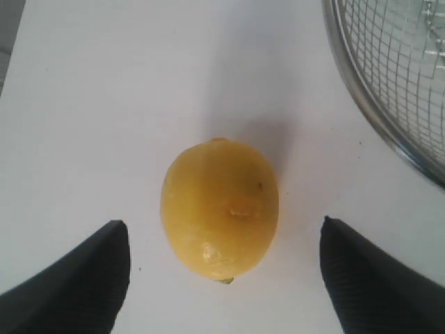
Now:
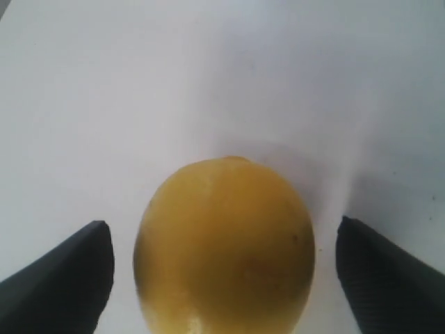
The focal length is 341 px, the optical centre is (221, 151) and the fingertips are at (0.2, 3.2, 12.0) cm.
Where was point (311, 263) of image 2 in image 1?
[276, 203]
